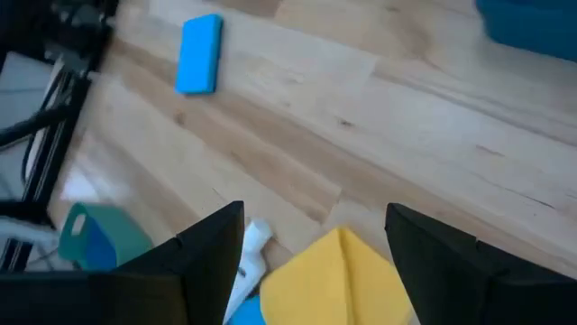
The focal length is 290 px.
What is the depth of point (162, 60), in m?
0.465
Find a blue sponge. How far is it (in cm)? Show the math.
Position in the image: (203, 27)
Endpoints: (194, 93), (203, 16)
Apparent size = sqrt((203 - 194)^2 + (93 - 16)^2) = 78 px
Physical size ≈ 10.6 cm
Depth = focal length * physical size / apparent size = 290 * 10.6 / 78 = 39.4 cm
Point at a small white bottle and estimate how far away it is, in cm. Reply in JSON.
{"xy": [257, 233], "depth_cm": 31.1}
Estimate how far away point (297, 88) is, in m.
0.332
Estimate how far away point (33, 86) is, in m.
0.883
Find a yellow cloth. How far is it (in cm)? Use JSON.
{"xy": [337, 287], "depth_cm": 27.1}
